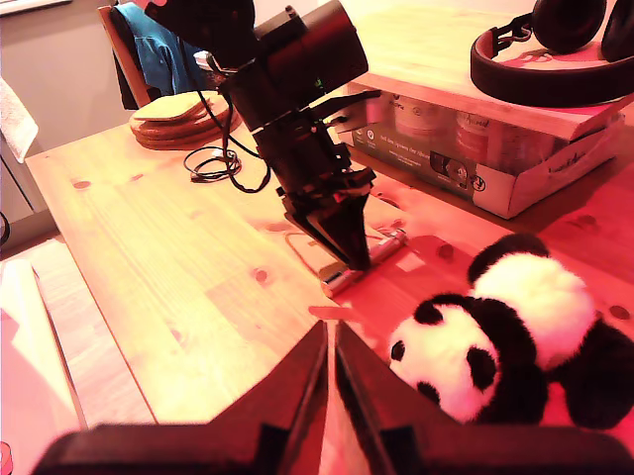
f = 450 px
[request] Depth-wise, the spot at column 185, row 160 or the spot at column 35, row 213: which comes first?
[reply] spot at column 185, row 160
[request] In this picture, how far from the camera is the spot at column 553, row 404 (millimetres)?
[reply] 314
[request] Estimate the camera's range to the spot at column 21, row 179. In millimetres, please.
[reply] 1884
